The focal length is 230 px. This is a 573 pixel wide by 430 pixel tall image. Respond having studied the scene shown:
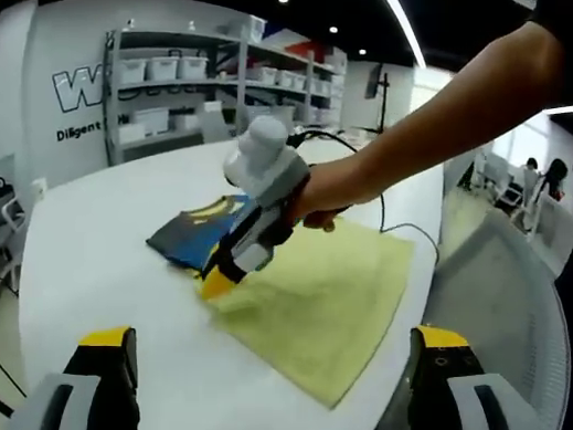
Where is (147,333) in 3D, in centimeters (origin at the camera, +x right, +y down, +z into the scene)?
(-16.3, 13.8, 21.5)

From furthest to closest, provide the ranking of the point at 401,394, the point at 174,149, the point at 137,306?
the point at 174,149 > the point at 137,306 > the point at 401,394

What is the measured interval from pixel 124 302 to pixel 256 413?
0.737 feet

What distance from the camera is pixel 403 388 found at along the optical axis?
17.9 centimetres

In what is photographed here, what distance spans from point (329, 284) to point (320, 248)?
0.300ft

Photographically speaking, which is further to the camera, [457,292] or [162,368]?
[457,292]

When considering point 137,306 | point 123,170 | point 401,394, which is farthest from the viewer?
point 123,170

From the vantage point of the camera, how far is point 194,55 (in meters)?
2.369

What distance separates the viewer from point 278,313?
0.893ft

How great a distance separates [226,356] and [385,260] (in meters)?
0.305

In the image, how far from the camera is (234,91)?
3.062m

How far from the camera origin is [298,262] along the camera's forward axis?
367 millimetres

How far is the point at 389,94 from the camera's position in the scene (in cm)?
488.3

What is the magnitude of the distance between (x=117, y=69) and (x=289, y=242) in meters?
2.100

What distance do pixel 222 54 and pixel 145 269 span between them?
3403 millimetres

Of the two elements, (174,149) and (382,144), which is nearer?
(382,144)

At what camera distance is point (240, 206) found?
0.532m

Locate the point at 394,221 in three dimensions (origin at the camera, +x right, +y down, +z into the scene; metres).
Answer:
(0.262, 0.014, 0.527)

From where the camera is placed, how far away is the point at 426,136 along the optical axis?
0.615 feet

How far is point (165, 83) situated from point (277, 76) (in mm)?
1789

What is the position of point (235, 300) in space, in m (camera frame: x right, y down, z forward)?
(-0.065, 0.109, 0.284)

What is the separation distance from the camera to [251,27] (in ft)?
7.431

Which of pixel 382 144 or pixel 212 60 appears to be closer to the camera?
pixel 382 144
